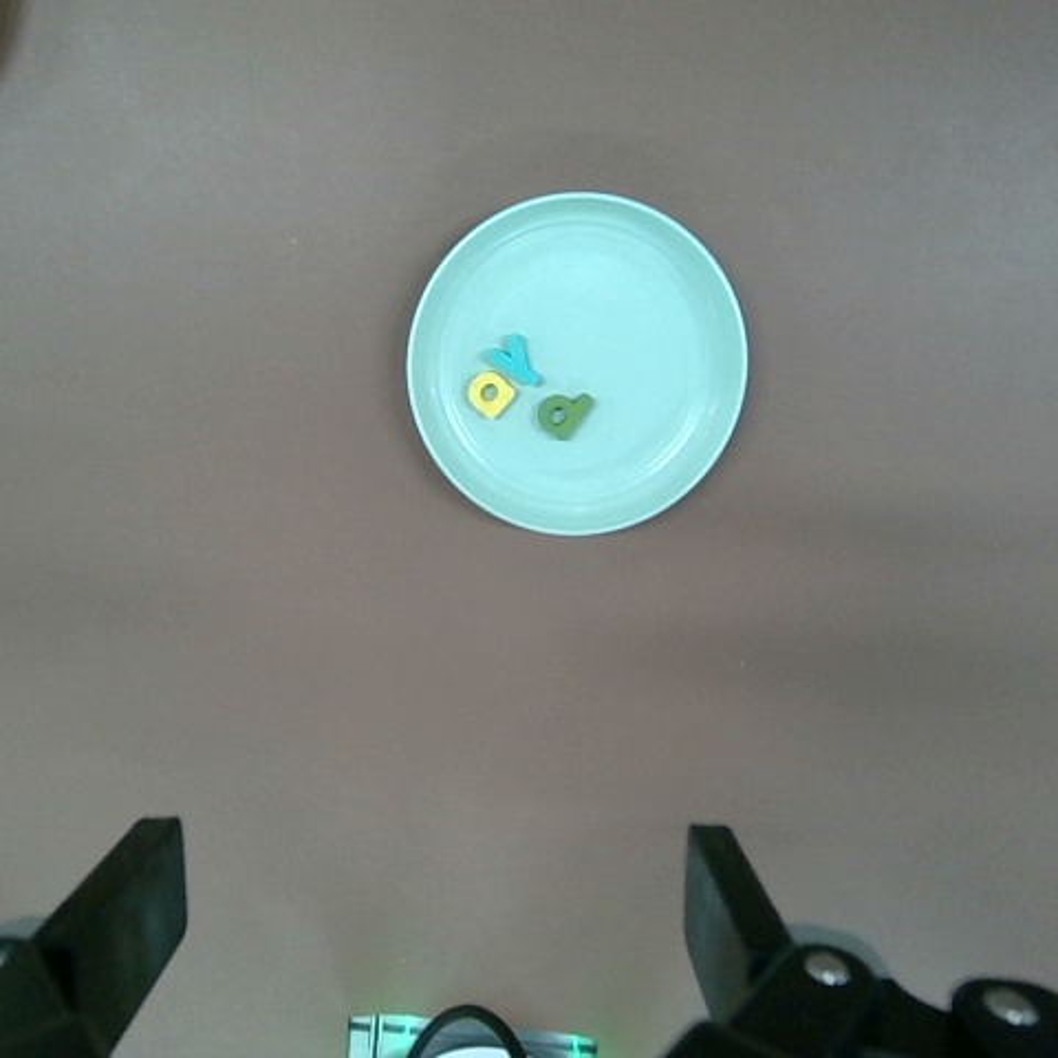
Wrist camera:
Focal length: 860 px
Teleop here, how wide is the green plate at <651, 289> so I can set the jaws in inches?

~7.8 inches.

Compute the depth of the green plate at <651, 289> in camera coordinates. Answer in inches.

~19.8 inches.

